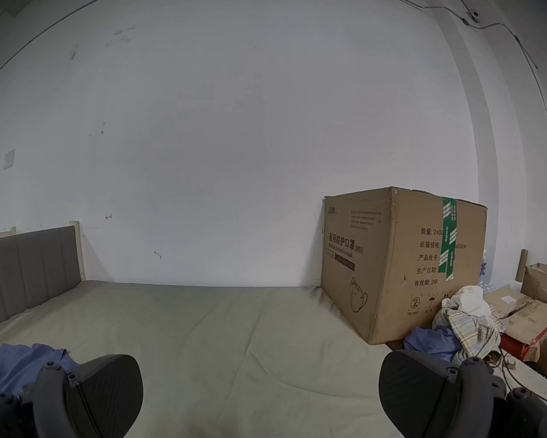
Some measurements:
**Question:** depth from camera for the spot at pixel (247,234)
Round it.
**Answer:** 114 centimetres.

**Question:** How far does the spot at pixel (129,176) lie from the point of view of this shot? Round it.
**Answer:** 106 centimetres.

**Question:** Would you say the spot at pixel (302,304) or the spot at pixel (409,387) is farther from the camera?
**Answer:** The spot at pixel (302,304).

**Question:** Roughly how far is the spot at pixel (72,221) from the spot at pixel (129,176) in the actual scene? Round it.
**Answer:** 54 centimetres.

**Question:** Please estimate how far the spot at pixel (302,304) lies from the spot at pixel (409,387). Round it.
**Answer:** 91 centimetres.

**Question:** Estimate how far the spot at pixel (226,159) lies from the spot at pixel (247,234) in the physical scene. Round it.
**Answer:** 42 centimetres.

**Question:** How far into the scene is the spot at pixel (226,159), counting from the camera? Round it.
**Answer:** 112 centimetres.

